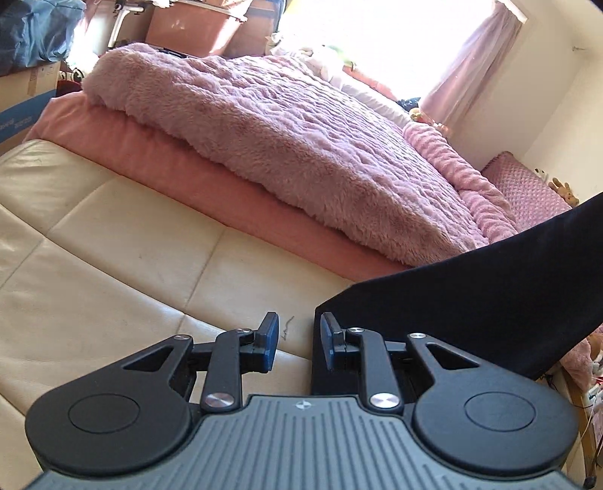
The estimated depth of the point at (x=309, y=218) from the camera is 18.2 inches.
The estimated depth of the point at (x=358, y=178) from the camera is 17.2 inches.
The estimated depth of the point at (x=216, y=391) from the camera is 2.5 inches.
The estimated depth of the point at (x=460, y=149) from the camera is 77.7 inches.
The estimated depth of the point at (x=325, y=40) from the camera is 69.6 inches.
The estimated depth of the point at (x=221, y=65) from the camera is 27.3 inches.
